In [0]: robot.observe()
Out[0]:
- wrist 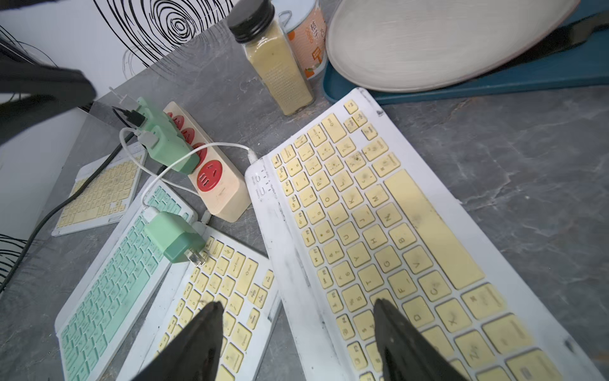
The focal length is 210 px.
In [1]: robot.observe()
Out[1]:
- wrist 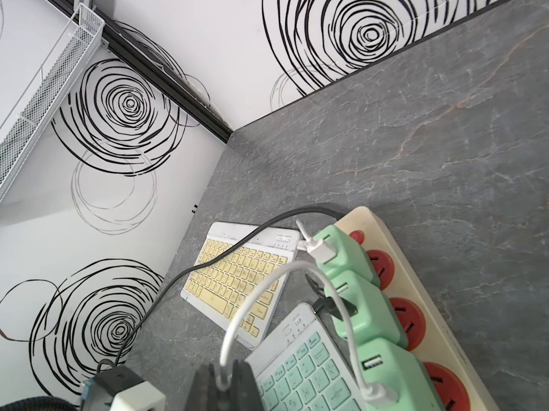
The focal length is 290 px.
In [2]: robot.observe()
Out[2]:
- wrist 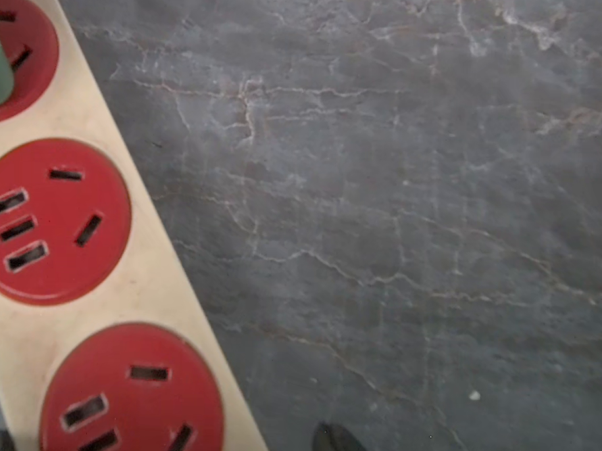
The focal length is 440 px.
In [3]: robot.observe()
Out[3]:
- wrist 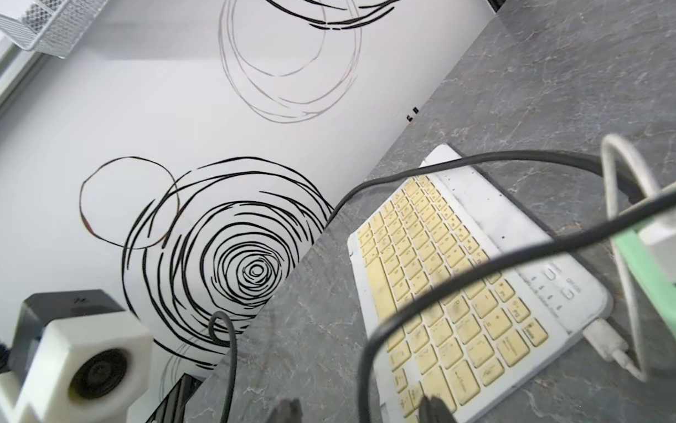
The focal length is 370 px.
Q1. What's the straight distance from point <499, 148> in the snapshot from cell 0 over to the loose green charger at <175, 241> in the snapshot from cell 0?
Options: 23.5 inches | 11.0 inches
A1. 11.0 inches

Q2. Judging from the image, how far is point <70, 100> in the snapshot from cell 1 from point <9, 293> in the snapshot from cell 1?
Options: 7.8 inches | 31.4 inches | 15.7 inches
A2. 15.7 inches

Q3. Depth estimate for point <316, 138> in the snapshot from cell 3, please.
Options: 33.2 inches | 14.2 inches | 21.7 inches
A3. 21.7 inches

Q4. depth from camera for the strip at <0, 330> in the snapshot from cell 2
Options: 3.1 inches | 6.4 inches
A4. 3.1 inches

